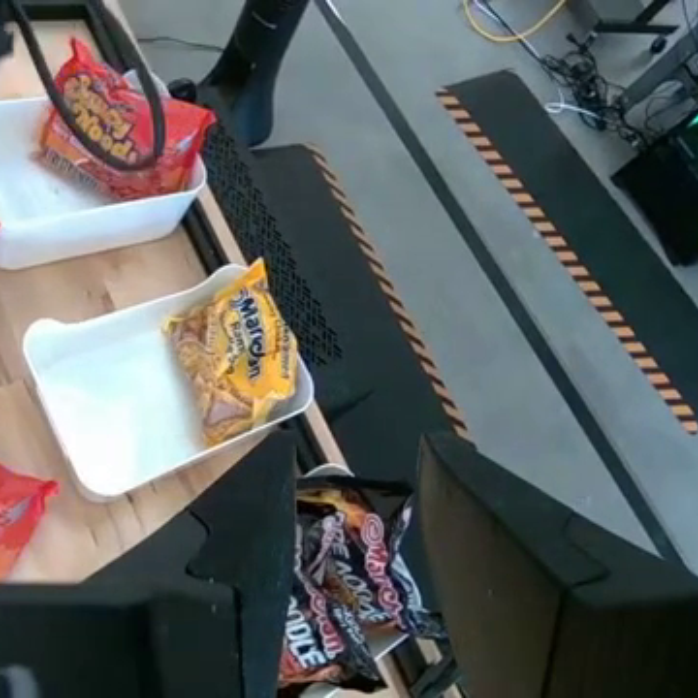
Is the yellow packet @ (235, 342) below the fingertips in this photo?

No.

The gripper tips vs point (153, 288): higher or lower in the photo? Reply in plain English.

The gripper tips are lower in the photo.

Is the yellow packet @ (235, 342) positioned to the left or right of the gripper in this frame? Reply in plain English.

With the gripper as reference, the yellow packet @ (235, 342) sits to the left.

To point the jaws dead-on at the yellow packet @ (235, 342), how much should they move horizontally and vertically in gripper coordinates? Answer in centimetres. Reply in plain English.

The sideways and vertical offset from the gripper's axis to the yellow packet @ (235, 342) is 6.4cm left and 11.1cm down.

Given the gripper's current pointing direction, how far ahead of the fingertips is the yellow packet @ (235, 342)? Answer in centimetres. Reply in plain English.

Projected onto the approach axis, the distance from the fingertips to the yellow packet @ (235, 342) comes to 37.0cm.

